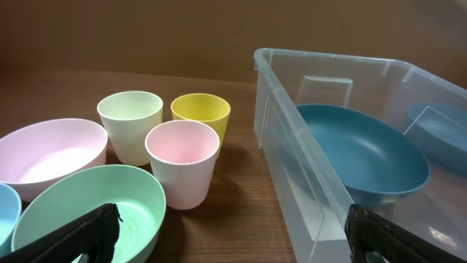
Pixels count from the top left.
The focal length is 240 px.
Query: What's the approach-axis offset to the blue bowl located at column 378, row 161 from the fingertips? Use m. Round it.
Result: The forward offset of the blue bowl located at column 378, row 161 from the gripper's fingertips along the approach axis is 0.22 metres.
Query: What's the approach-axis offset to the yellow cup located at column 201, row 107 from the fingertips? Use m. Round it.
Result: The forward offset of the yellow cup located at column 201, row 107 from the gripper's fingertips along the approach axis is 0.25 metres.
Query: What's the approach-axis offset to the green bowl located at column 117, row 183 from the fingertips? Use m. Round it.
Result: The forward offset of the green bowl located at column 117, row 183 from the gripper's fingertips along the approach axis is 0.14 metres.
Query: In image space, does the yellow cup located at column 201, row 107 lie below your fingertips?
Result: No.
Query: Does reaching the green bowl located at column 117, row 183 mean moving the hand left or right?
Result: Relative to the gripper, the green bowl located at column 117, row 183 is on the left.
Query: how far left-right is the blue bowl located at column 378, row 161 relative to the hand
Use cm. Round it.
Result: Lining my fingers up with the blue bowl located at column 378, row 161 takes a sideways move of 21 centimetres right.
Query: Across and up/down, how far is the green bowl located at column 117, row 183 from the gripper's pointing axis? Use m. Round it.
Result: Aligning the claw with the green bowl located at column 117, row 183 in the gripper's frame takes 0.13 metres left and 0.09 metres down.
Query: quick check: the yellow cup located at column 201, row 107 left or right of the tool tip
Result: Compared with the jaws, the yellow cup located at column 201, row 107 is off to the left.
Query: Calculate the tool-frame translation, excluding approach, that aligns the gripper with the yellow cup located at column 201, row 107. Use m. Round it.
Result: The in-plane displacement from the gripper axis to the yellow cup located at column 201, row 107 amounts to 0.05 metres left and 0.05 metres down.
